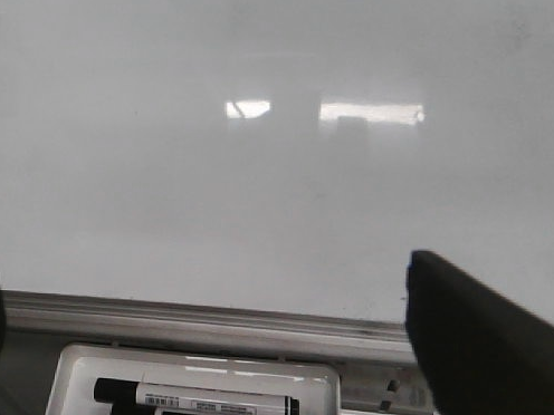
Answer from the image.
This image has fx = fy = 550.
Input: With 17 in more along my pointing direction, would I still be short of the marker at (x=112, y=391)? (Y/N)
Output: N
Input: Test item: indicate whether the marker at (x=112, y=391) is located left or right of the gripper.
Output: Pretty sure it's left.
